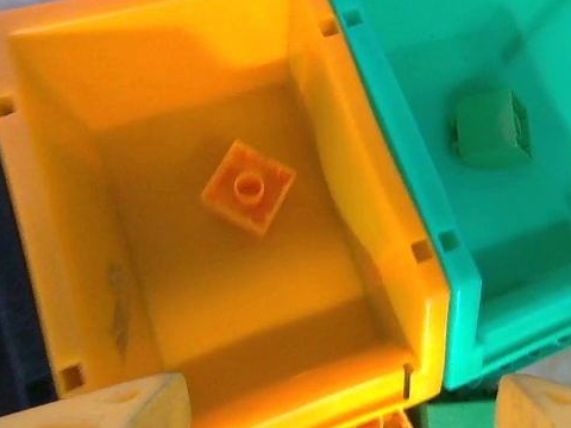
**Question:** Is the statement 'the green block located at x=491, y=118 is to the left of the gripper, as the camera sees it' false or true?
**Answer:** false

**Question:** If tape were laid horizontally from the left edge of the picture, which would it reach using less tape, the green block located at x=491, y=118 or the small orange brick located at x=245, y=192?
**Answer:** the small orange brick

